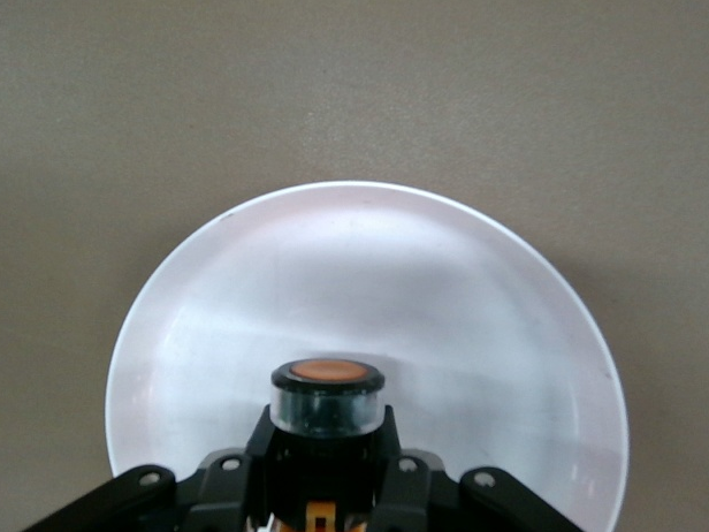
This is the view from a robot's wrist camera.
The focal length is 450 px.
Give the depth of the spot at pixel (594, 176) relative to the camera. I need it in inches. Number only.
6.1
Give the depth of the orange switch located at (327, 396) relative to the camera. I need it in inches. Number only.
5.1
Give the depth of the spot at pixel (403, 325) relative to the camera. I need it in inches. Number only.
6.4
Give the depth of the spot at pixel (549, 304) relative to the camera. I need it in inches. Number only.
5.8
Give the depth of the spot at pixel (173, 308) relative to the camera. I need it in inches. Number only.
6.6
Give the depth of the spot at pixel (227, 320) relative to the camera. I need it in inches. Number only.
6.7
